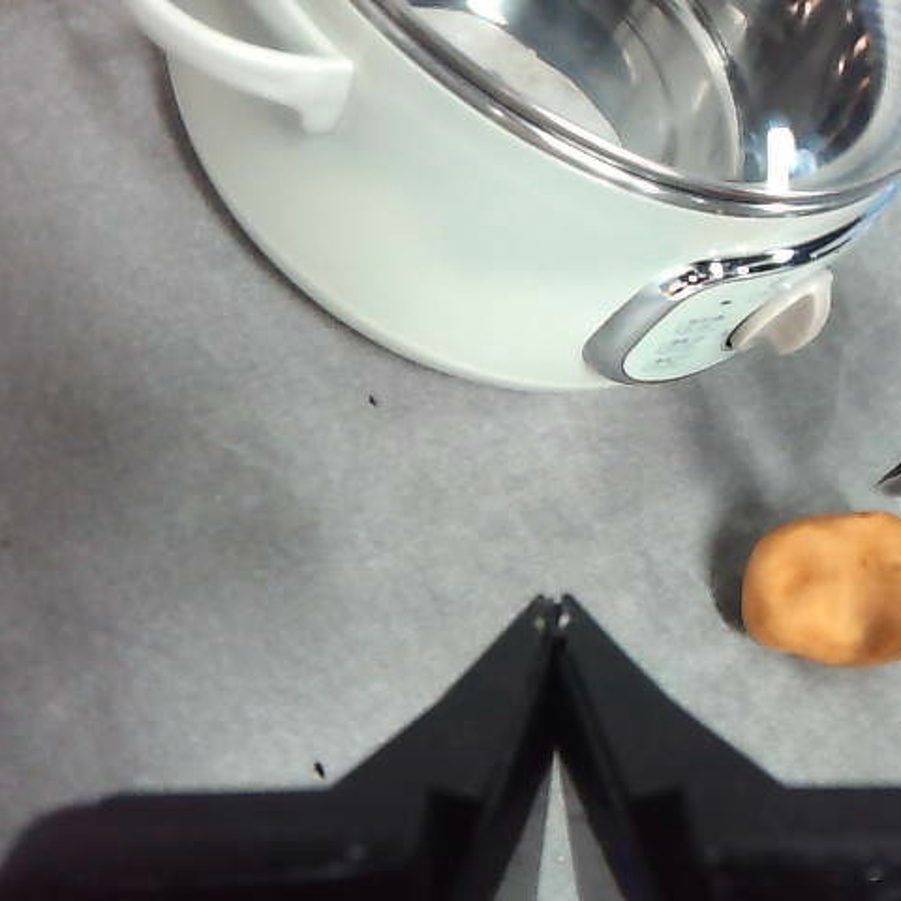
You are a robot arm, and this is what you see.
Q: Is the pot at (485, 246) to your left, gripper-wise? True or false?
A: True.
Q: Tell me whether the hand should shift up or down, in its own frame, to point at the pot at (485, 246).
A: Up.
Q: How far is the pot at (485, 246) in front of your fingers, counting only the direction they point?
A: 0.132 metres.
